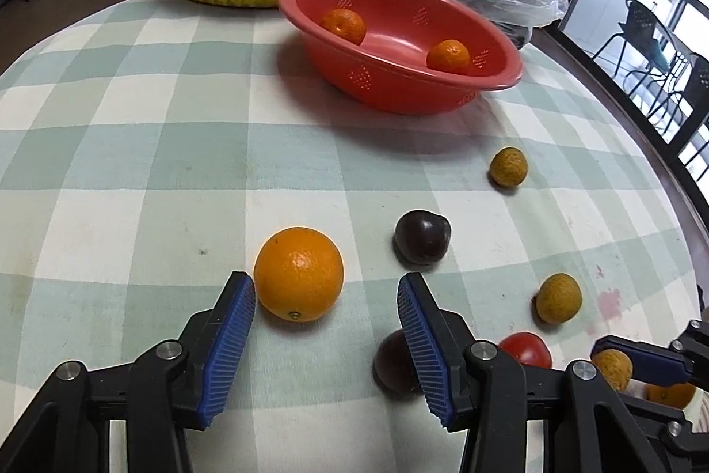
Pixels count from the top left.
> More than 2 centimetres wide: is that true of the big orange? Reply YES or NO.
YES
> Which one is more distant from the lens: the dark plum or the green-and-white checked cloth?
the green-and-white checked cloth
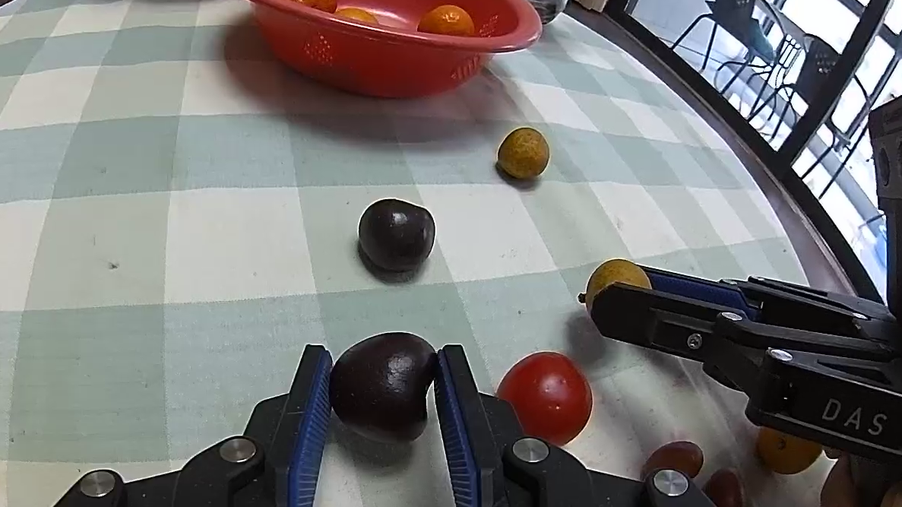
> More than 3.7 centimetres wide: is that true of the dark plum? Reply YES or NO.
NO
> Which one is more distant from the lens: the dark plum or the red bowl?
the red bowl
